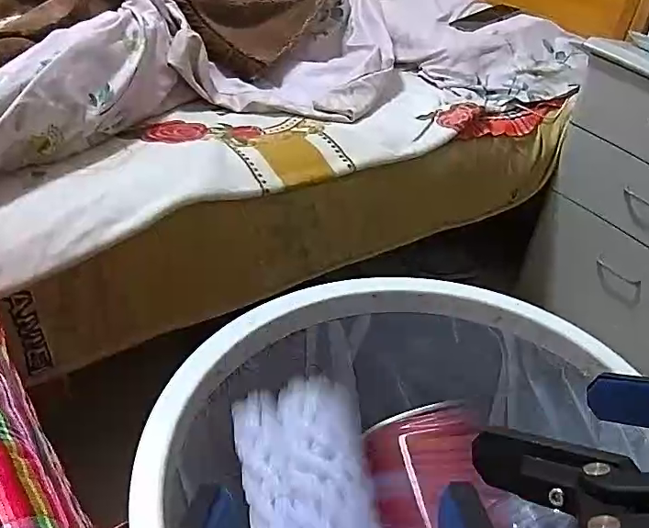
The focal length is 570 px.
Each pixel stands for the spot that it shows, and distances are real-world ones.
Tell me how far it is between the spot at pixel (x=436, y=63) and the spot at pixel (x=579, y=476).
101.5cm or so.
Which is nearer to us in this shot, the spot at pixel (x=485, y=323) or the spot at pixel (x=78, y=129)?
That would be the spot at pixel (x=485, y=323).
Ranking the spot at pixel (x=579, y=476) and the spot at pixel (x=436, y=63) by distance from the camera, which comes out farther?
That's the spot at pixel (x=436, y=63).
From where this photo was taken, how far away is the spot at pixel (x=112, y=488)?
62.2cm, roughly.
what's the real distance the spot at pixel (x=112, y=488) to the spot at pixel (x=485, y=323)
Approximately 54.3cm.
